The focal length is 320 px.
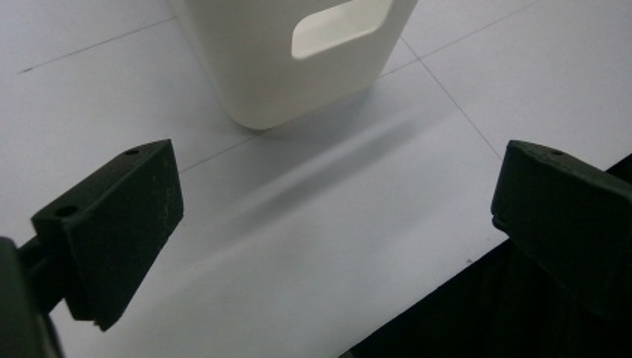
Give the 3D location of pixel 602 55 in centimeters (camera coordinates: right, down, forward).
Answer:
(18.2, -7.8, 20.4)

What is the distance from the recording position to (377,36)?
13.1 centimetres

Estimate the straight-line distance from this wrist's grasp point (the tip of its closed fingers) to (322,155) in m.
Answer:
0.059

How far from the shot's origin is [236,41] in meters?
0.099

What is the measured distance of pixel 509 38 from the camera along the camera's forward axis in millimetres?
203

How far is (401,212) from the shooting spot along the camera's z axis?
0.158 metres

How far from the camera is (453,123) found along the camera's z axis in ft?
0.586

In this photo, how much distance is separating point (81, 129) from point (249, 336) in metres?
0.131

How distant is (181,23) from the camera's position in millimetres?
185

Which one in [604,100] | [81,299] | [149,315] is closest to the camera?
[81,299]

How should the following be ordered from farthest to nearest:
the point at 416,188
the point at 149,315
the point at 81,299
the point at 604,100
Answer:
1. the point at 604,100
2. the point at 416,188
3. the point at 149,315
4. the point at 81,299

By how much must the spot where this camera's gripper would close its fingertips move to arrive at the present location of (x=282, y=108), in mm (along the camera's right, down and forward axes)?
(-20, -28, 39)

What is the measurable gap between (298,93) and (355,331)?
0.347 feet

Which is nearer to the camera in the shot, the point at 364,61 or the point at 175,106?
the point at 364,61

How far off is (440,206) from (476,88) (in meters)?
0.078

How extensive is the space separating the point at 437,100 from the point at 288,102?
90 mm

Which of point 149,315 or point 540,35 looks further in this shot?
point 540,35

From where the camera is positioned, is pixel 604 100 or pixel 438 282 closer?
pixel 438 282

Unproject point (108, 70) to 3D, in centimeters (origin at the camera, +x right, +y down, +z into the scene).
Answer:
(-11.3, -5.9, 17.4)

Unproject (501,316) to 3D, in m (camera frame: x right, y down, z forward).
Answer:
(0.083, 0.062, 0.145)

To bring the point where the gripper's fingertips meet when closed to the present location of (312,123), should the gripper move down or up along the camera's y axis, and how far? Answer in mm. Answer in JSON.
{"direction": "up", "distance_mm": 25}

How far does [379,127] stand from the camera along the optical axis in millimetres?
174

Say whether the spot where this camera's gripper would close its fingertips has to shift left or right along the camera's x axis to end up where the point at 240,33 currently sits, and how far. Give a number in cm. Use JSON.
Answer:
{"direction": "left", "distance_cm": 2.7}

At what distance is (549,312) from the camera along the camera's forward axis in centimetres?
14.6

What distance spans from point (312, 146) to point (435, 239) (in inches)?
2.99

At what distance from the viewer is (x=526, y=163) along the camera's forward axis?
7.5 centimetres

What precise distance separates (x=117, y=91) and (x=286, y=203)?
109 millimetres
